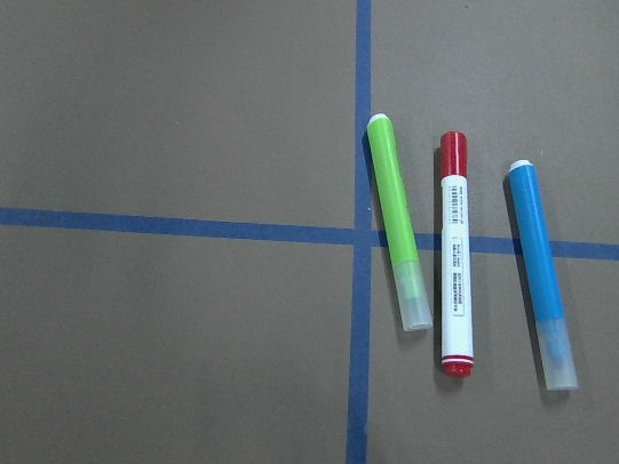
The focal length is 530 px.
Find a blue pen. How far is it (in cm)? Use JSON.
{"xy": [560, 375], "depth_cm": 26.7}
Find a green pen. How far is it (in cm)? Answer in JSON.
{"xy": [391, 196], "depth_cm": 30.0}
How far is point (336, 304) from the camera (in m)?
0.28
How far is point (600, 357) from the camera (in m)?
0.28
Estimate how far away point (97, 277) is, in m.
0.28
